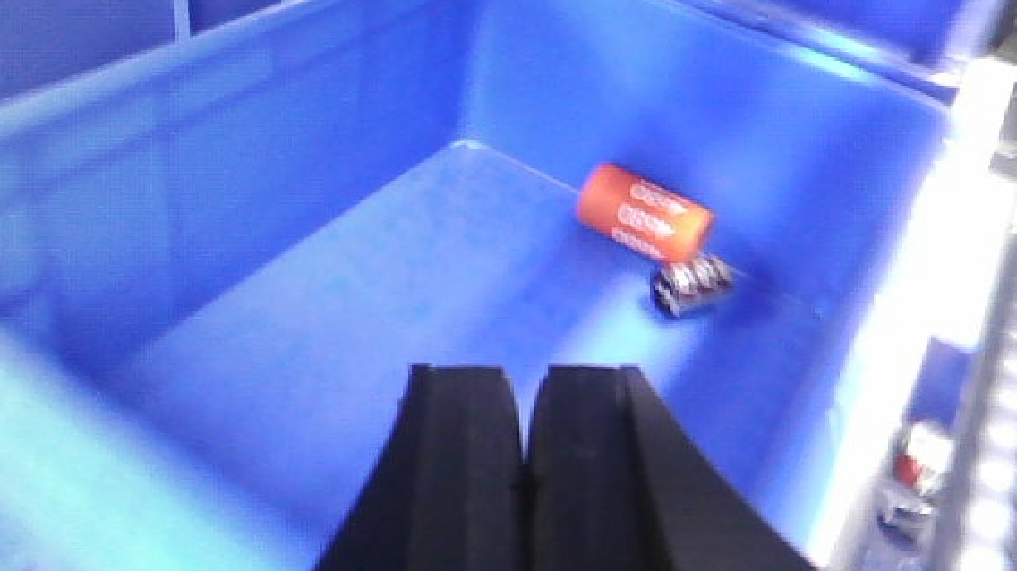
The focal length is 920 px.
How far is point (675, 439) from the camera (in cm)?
10.0
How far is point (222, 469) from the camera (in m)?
0.422
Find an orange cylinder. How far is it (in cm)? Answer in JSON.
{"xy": [641, 212], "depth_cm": 57.6}
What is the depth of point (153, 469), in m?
0.259
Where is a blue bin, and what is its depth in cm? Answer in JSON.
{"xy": [308, 238], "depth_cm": 54.5}
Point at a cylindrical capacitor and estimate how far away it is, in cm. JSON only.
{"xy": [693, 285], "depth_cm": 54.8}
